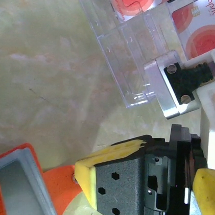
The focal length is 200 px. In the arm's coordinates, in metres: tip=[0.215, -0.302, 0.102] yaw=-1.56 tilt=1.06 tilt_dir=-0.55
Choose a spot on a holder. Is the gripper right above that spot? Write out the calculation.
Holder: pixel (56, 190)
Spot straight below the gripper: (20, 166)
Error right in the picture ~ 0.038 m
Error up in the picture ~ -0.018 m
Picture right, in the arm's axes = (cos(yaw), sin(yaw)) = (cos(-1.56), sin(-1.56)) = (0.011, -1.000)
Picture up, in the arm's axes = (-sin(yaw), cos(yaw)) = (1.000, 0.011)
Move = error right * picture right + error up * picture up = 0.038 * (0.011, -1.000) + (-0.018) * (1.000, 0.011) = (-0.018, -0.038) m
Goal = tip + move = (0.215, -0.302) + (-0.018, -0.038) = (0.197, -0.340) m
Length of the move = sqrt((-0.018)**2 + (-0.038)**2) = 0.042 m
Lined up (within 0.02 m)? 0.042 >= 0.02, so no
